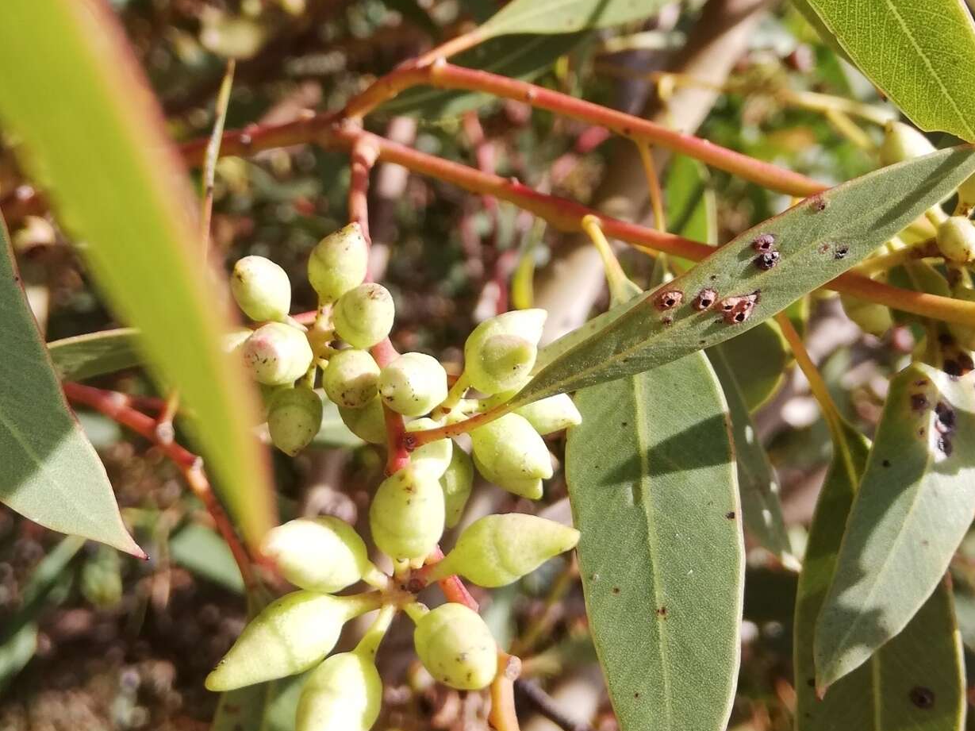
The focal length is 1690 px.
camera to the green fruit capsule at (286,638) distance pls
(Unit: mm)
173mm.
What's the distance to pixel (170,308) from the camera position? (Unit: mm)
90mm.
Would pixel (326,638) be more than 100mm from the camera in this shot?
Yes.
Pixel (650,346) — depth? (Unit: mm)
177mm.
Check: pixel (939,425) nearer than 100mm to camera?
No.
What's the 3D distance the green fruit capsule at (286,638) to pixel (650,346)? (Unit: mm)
48mm.
